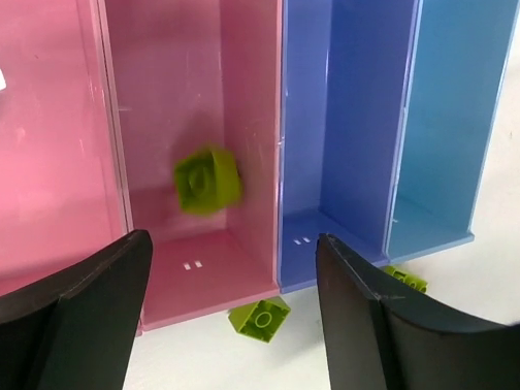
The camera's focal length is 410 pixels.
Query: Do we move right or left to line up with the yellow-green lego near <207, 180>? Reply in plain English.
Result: From the hand's current position, the yellow-green lego near <207, 180> is to the left.
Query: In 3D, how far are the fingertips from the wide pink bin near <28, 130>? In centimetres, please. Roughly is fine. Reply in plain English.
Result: The wide pink bin near <28, 130> lies roughly 13 cm from the fingertips.
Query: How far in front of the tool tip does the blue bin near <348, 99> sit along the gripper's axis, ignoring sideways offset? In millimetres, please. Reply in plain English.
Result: Only counting the approach direction, the blue bin near <348, 99> is forward of the fingertip plane by 126 mm.
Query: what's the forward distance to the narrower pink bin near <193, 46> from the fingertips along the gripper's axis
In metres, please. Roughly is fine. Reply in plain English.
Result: The forward distance from the fingertips along the gripper's axis to the narrower pink bin near <193, 46> is 0.13 m.
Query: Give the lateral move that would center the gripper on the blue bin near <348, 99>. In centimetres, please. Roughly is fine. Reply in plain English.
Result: In the left-right direction, the blue bin near <348, 99> is displaced from the claw by 7 cm to the right.
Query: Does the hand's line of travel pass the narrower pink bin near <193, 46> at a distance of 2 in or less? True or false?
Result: True.
